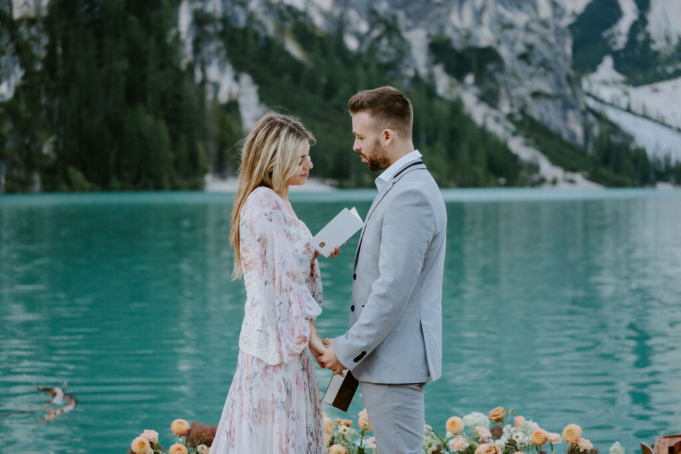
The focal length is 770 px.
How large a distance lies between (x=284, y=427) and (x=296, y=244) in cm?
90

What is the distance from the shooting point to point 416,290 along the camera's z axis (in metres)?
3.66

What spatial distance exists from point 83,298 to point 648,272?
1533cm

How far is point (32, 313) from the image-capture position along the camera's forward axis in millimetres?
15508

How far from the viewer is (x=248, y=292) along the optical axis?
399 centimetres

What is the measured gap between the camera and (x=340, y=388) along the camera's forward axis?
12.8 feet

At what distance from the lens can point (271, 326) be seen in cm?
377

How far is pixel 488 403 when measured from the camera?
9078 millimetres

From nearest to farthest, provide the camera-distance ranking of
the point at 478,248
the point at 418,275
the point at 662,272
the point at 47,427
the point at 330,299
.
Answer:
the point at 418,275 < the point at 47,427 < the point at 330,299 < the point at 662,272 < the point at 478,248

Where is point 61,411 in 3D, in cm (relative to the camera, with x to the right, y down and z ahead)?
(-316, 209, 875)

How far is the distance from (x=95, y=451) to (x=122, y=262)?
17.5 m

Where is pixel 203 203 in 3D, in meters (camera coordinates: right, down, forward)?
(-14.08, -2.47, 79.69)

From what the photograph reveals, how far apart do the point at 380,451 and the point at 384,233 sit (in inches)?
40.4

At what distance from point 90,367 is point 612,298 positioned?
38.6ft

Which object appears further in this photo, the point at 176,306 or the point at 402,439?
the point at 176,306

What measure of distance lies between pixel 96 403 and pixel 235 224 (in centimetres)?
604

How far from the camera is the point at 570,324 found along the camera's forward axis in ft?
46.9

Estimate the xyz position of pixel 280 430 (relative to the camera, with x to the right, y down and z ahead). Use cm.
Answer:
(-29, 98, 374)

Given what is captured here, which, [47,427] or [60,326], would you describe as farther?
[60,326]

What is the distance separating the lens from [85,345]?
12438 mm

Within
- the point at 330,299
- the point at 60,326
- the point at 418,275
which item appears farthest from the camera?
the point at 330,299

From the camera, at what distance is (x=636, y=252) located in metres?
27.3

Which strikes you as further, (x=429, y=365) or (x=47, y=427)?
(x=47, y=427)
